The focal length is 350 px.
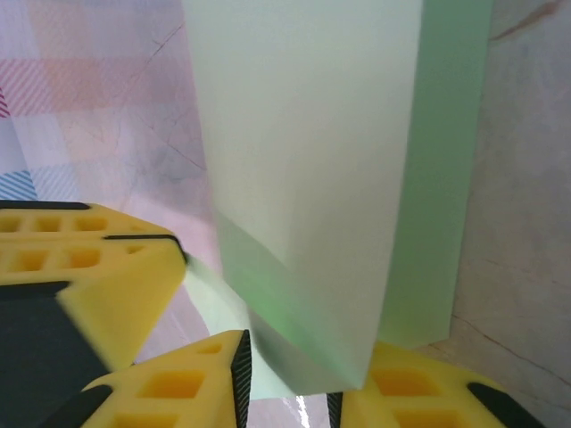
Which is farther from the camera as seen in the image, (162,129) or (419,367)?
(162,129)

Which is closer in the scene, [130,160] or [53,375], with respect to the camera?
[53,375]

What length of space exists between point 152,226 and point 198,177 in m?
0.034

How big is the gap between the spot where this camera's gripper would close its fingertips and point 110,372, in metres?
0.052

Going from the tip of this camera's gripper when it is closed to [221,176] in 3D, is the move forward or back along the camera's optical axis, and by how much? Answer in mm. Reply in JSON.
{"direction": "forward", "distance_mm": 36}

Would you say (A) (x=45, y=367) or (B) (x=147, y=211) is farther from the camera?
(B) (x=147, y=211)

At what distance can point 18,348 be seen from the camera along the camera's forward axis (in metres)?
0.086

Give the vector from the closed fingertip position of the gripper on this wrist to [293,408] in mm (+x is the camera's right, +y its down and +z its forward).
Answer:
(3, 44, 49)

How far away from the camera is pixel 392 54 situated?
0.066 meters

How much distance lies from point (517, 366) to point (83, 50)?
0.248 m

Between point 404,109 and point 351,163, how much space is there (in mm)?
16

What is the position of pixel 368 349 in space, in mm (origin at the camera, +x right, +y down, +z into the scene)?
(19, 29, 75)

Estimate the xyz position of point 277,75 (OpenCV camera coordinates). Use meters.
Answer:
(-0.001, -0.036, 0.091)

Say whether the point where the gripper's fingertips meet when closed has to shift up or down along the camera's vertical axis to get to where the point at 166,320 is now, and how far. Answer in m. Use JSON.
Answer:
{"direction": "down", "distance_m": 0.036}

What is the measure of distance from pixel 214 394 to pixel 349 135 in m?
0.058

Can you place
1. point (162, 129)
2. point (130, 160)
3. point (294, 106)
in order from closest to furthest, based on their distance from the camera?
point (294, 106) < point (162, 129) < point (130, 160)

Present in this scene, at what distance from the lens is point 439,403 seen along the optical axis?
5.7 cm

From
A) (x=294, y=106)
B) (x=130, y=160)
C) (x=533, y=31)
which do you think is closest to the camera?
(x=533, y=31)

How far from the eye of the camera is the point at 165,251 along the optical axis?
0.111m

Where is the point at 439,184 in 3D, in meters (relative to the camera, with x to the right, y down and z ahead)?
(0.032, -0.006, 0.070)

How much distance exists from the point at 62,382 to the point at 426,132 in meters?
0.111

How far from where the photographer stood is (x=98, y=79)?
7.85 inches

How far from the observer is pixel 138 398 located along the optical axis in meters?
0.060

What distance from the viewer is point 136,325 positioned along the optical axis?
0.104 metres

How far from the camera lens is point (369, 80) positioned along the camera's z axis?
71 millimetres

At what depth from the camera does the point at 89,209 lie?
0.123 metres

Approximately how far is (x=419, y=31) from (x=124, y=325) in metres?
0.102
